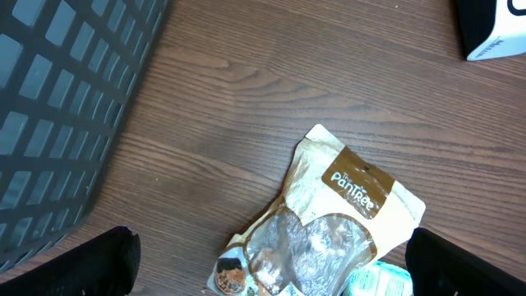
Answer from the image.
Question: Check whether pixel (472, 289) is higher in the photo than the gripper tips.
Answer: No

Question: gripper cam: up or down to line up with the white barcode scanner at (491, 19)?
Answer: up

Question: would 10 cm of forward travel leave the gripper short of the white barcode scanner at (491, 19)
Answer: Yes

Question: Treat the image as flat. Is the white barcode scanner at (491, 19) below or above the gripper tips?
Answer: Above

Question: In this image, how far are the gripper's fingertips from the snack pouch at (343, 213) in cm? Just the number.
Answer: 21.2

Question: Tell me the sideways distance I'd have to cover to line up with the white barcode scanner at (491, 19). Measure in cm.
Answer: 25.4 right

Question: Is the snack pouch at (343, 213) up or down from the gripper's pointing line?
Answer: down

